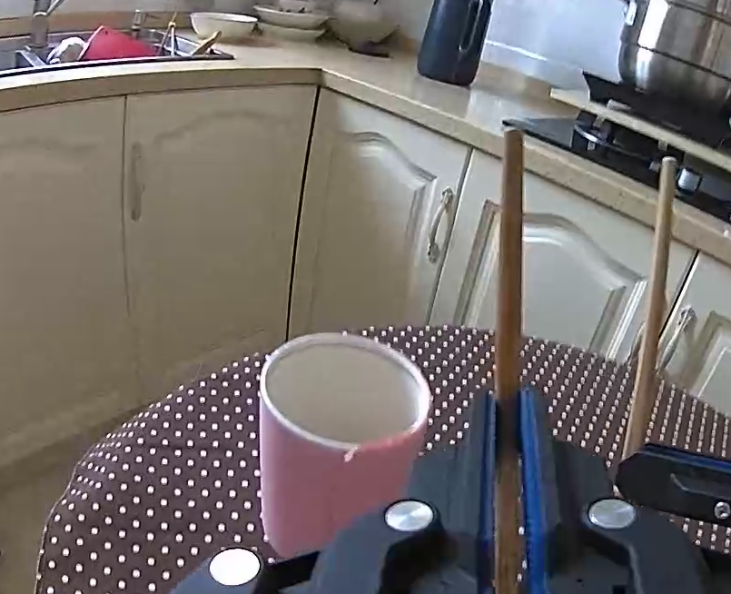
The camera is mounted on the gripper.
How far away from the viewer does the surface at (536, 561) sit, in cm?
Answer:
Roughly 7.4 cm.
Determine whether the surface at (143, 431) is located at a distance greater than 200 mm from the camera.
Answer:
Yes
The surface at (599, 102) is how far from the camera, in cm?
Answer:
It's roughly 85.2 cm from the lens.
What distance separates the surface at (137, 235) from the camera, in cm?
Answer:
96.2 cm from the camera.
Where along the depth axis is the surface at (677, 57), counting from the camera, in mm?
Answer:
I'd estimate 765 mm.
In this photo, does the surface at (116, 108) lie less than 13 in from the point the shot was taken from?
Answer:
No
